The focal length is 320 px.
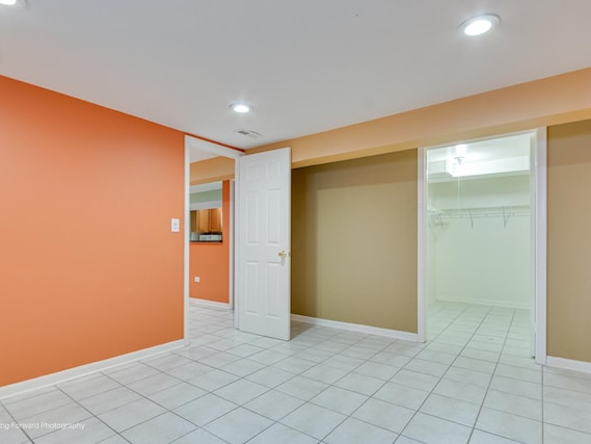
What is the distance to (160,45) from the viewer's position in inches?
79.0

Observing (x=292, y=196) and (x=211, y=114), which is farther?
(x=292, y=196)

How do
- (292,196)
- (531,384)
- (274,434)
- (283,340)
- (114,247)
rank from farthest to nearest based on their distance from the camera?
1. (292,196)
2. (283,340)
3. (114,247)
4. (531,384)
5. (274,434)

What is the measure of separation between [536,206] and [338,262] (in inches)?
89.5

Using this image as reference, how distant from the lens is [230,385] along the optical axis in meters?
2.55

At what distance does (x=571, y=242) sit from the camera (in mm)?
2771

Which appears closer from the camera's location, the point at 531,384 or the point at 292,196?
the point at 531,384

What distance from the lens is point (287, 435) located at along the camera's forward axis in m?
1.89

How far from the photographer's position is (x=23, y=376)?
242cm

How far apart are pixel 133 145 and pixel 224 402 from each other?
8.20ft

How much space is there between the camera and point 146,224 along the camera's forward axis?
10.7 ft

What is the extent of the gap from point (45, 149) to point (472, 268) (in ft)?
20.8

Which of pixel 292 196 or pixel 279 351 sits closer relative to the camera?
pixel 279 351

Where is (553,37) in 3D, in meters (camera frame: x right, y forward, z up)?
(1.56, 1.90, 1.11)

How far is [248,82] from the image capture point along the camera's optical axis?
2496 mm

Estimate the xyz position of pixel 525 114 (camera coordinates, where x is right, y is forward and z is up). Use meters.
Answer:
(1.78, 2.44, 0.83)

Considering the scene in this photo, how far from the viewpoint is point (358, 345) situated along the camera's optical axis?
11.5 ft

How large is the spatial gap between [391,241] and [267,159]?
1.84 metres

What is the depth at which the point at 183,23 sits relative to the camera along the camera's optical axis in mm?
1808

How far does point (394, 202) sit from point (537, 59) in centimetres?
198

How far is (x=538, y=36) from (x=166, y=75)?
2472 mm

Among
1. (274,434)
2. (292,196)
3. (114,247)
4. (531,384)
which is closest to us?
(274,434)

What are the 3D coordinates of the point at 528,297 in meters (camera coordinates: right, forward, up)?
(3.93, 5.30, -1.28)
